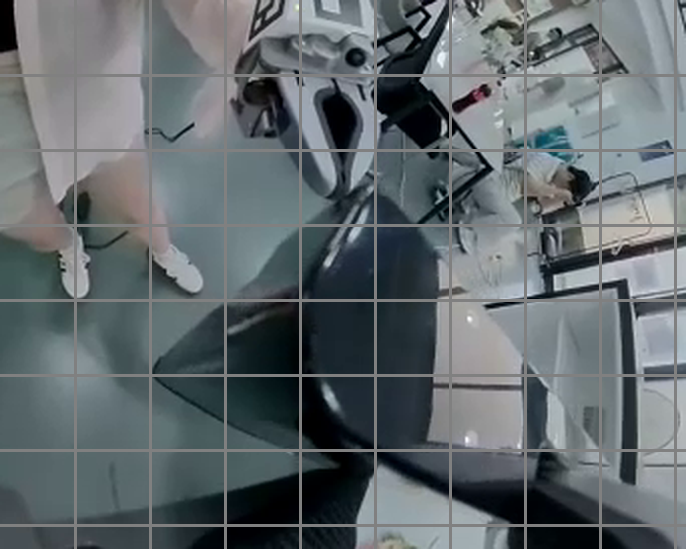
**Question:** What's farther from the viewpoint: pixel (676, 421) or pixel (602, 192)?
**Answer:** It's pixel (602, 192).

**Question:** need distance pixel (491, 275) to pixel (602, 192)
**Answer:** ~7.7 ft

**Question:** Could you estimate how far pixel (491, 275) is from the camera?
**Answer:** It's 8.6 ft away.

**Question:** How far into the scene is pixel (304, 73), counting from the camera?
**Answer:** It's 0.7 ft away.

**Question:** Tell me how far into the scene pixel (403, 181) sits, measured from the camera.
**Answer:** 6.9 ft, roughly.

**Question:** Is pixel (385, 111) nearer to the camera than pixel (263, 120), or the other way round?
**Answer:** That would be pixel (263, 120).

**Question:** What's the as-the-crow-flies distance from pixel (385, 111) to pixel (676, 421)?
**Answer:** Somewhere around 11.6 ft.

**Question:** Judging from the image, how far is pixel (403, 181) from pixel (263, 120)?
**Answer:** Somewhere around 6.6 ft.

